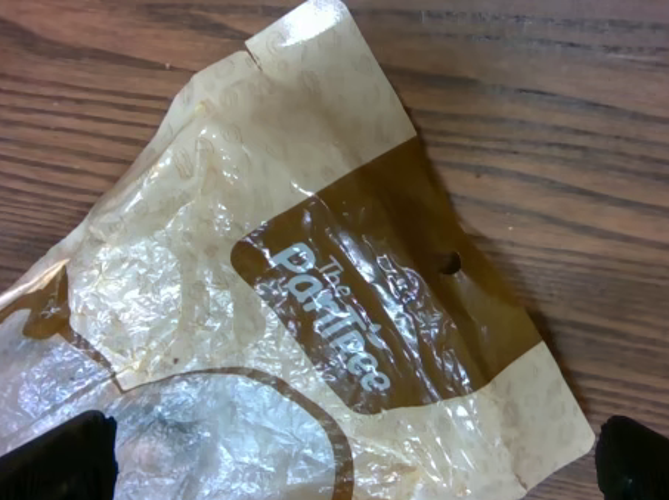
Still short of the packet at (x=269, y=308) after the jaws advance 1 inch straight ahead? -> yes
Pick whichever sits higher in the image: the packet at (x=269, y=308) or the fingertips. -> The packet at (x=269, y=308) is higher in the image.
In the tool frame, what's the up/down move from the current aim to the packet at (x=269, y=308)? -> Approximately 0.1 inches up.
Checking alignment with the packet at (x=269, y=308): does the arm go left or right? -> The packet at (x=269, y=308)? left.
